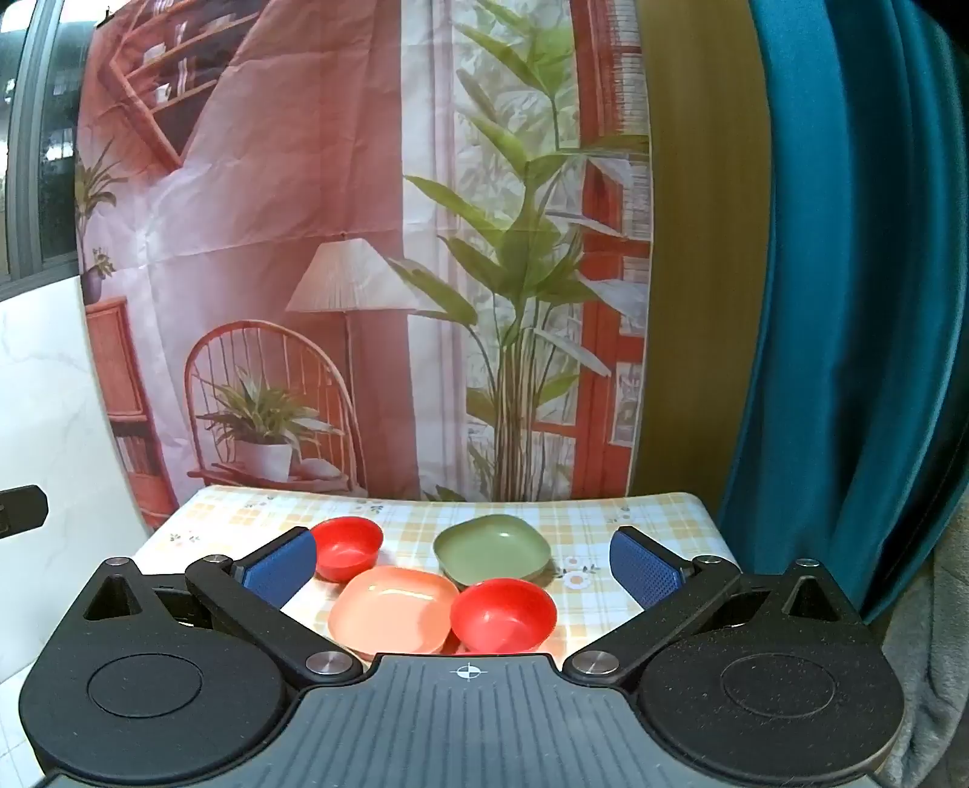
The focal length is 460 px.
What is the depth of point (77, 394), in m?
0.896
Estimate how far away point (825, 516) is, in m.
0.352
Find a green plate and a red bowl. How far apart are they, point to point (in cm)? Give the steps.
Green plate: pixel (492, 545), depth ≈ 64.6 cm
Red bowl: pixel (348, 543), depth ≈ 62.7 cm
Difference across the image ≈ 20.9 cm
Depth difference = 64.6 - 62.7 = 1.9 cm
Total distance = √(difference across the image² + depth difference²) = √(20.9² + 1.9²) = 21.0 cm
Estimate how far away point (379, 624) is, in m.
0.508
